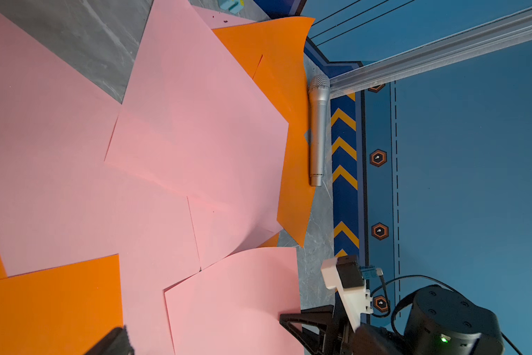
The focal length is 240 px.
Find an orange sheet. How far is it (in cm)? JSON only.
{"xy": [265, 45], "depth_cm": 41.2}
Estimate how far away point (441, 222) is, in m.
0.588
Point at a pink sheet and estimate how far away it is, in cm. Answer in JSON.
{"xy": [199, 136], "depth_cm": 29.8}
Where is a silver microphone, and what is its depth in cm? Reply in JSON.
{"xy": [318, 88], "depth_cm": 51.8}
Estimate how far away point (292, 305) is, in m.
0.377
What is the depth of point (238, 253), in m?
0.350
